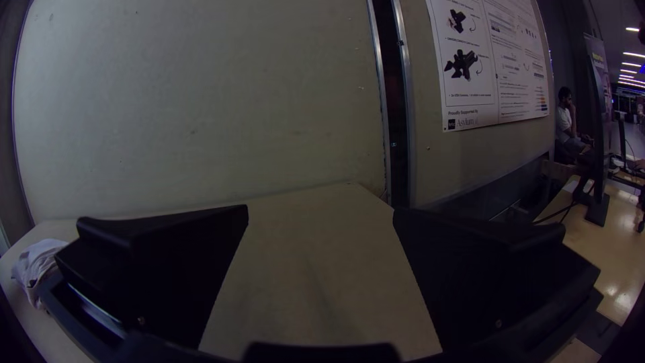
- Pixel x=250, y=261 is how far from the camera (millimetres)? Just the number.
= 297
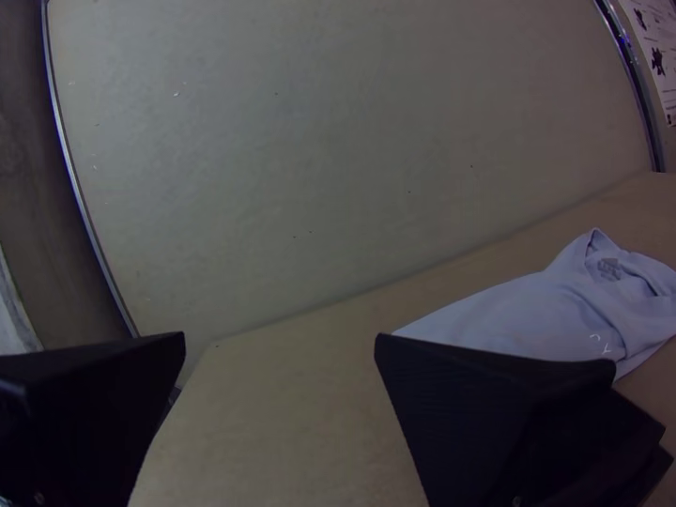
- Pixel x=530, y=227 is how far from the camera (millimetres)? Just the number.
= 535
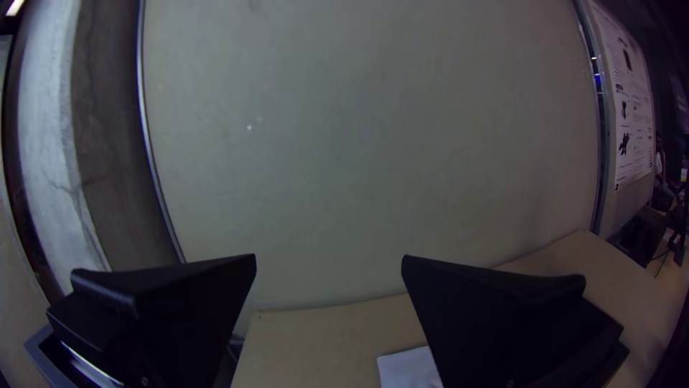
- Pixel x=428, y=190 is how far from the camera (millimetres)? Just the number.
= 549
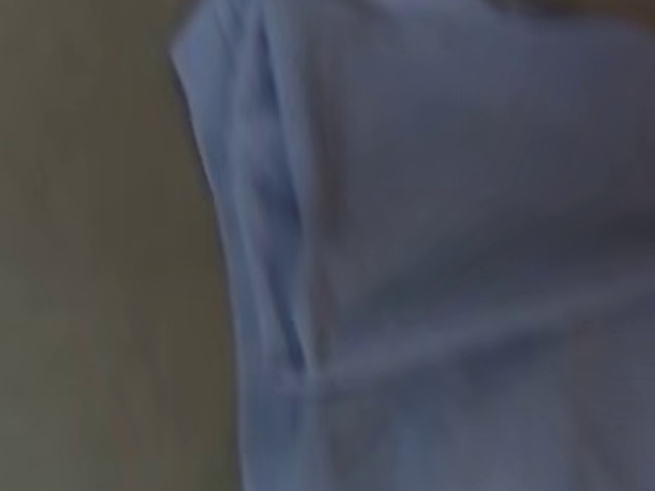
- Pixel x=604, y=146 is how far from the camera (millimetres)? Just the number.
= 262
